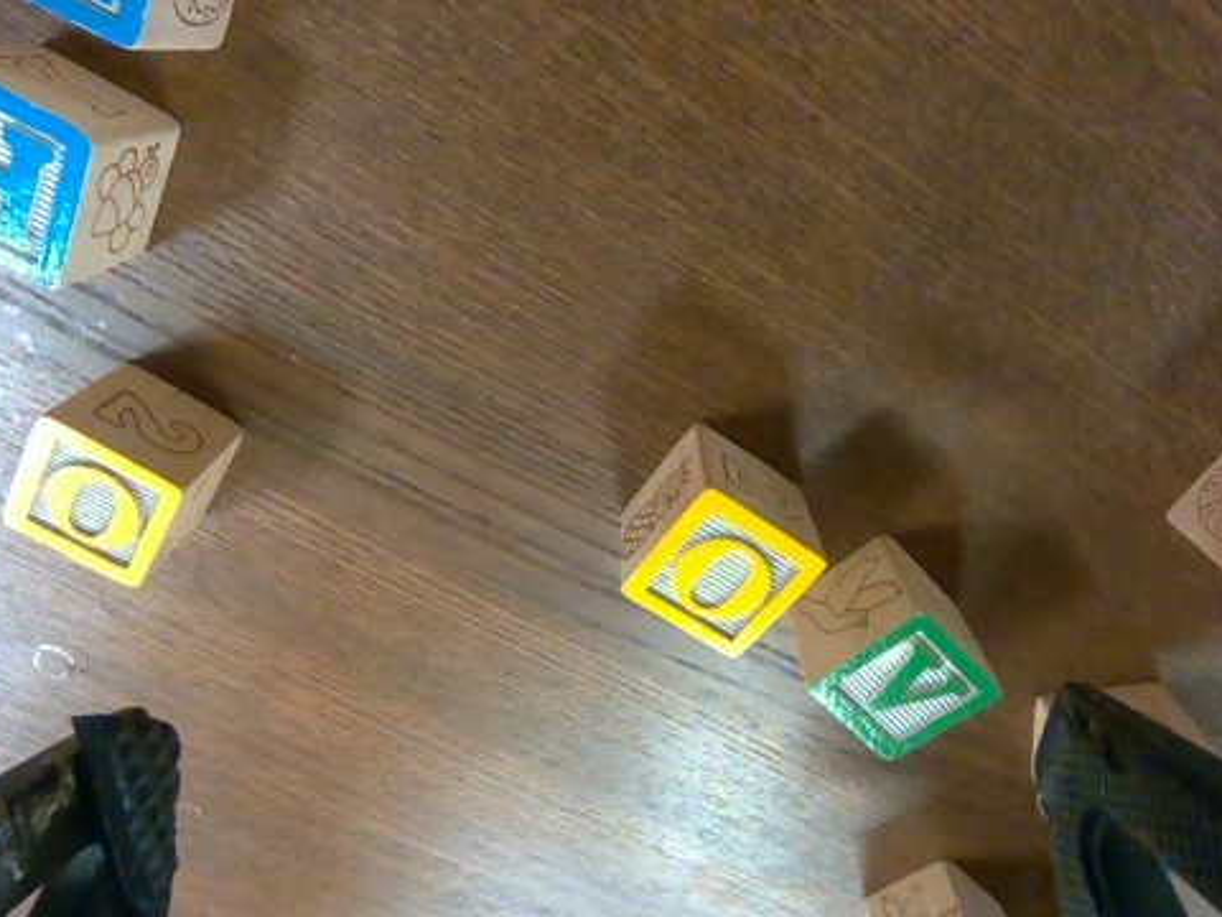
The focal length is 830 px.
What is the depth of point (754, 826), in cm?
23.8
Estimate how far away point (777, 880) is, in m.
0.247
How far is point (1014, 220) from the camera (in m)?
0.159
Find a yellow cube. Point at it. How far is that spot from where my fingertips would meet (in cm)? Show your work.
Where the fingertips would meet: at (573, 752), depth: about 9.5 cm
Yellow cube: at (131, 449), depth: about 16.3 cm
Forward = object depth - fingertip depth = 16.3 - 9.5 = 6.8 cm
Right of the fingertips: about -8.9 cm
Down from the fingertips: about -3.6 cm
Straight-line distance = sqrt(forward^2 + right^2 + down^2) = sqrt(6.8^2 + (-8.9)^2 + (-3.6)^2) = 11.8 cm
